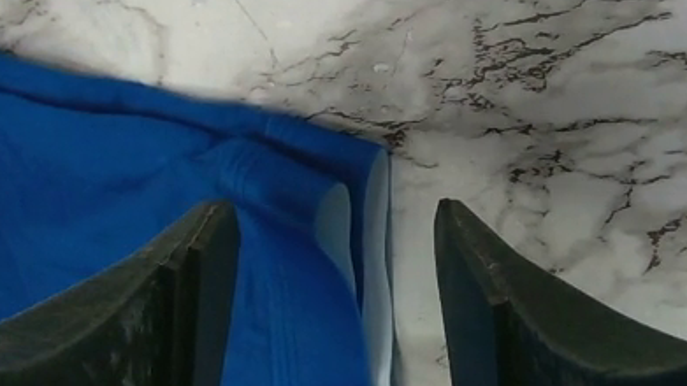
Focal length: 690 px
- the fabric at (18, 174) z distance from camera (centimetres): 22.0
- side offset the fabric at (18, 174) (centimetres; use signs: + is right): -10.4
